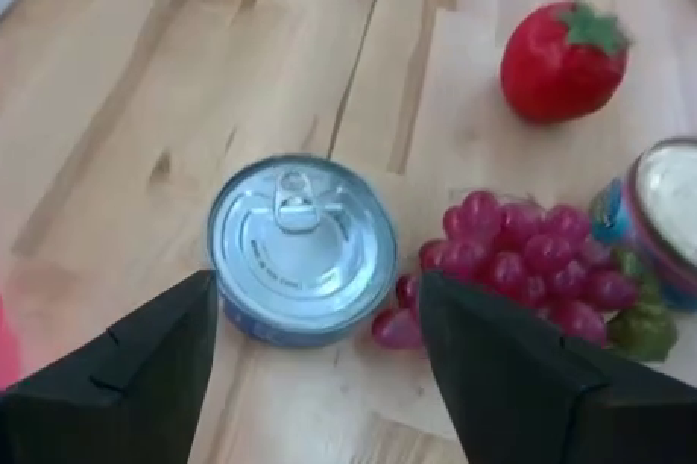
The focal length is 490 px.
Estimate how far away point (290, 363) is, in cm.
22.0
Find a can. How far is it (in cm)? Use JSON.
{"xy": [301, 244], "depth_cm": 21.0}
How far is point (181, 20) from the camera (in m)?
0.316
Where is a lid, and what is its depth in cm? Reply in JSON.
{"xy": [696, 181], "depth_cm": 25.0}
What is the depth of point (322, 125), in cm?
28.8
